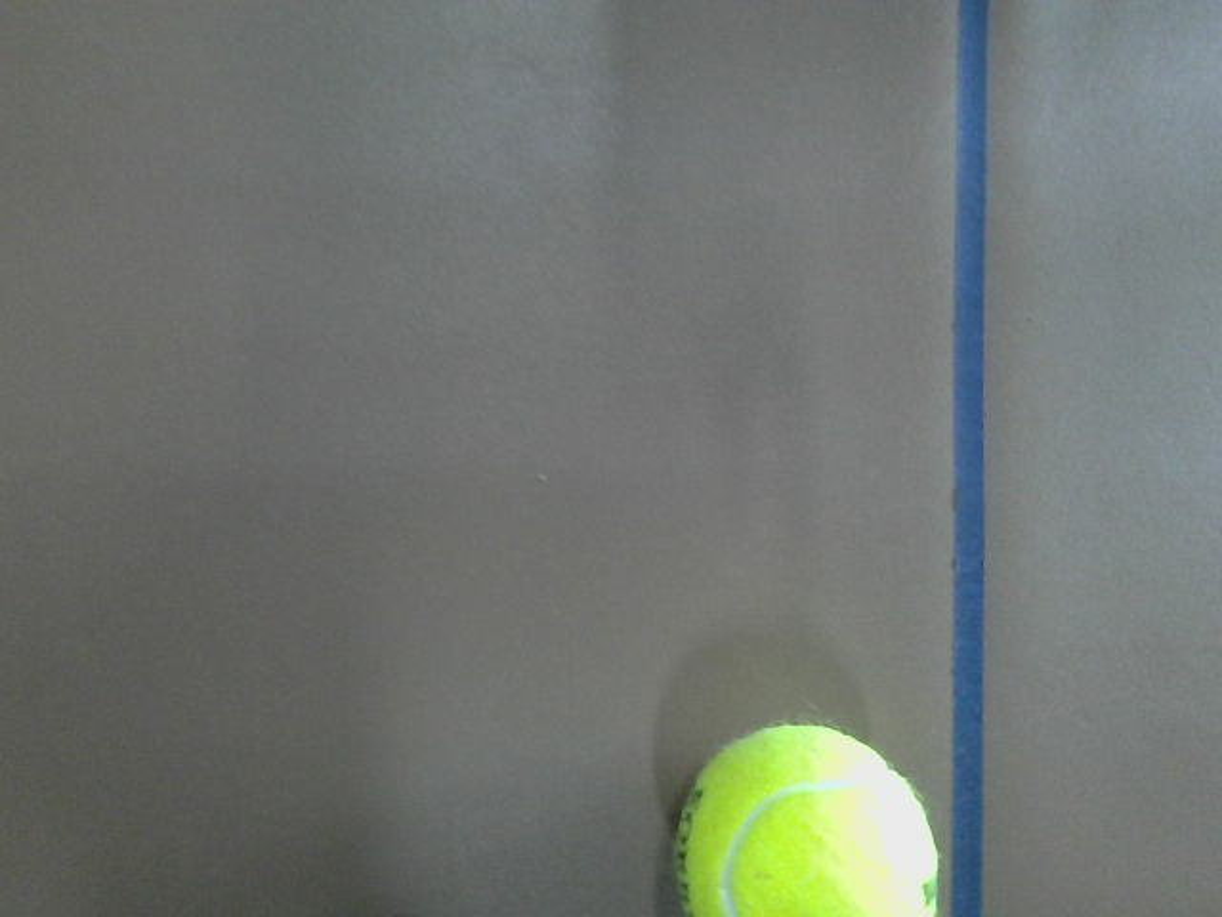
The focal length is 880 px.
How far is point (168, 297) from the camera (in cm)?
25.7
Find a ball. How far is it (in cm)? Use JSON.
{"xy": [799, 826], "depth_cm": 21.2}
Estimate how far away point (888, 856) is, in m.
0.211
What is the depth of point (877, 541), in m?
0.279
